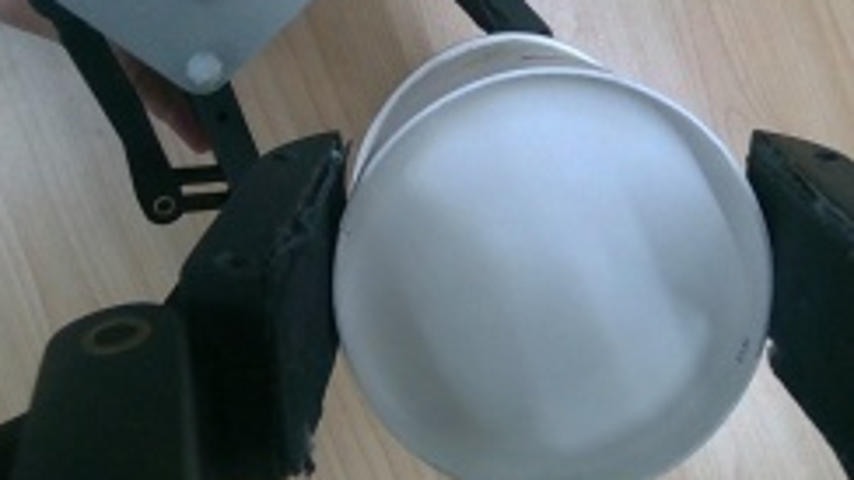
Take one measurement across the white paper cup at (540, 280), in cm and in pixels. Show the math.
Real size ≈ 5.0 cm
Endpoints: (337, 280), (768, 280)
Size in the image = 768 - 337 = 431 px
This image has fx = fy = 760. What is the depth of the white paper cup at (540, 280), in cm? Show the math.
Distance from the camera = focal length × real size / size in the image = 760 × 5.0 / 431 = 8.8 cm
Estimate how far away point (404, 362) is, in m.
0.09
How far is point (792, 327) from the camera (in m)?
0.09
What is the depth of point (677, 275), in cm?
8.9
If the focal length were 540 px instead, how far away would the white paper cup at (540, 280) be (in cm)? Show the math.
Distance from the camera = focal length × real size / size in the image = 540 × 5.0 / 431 = 6.3 cm
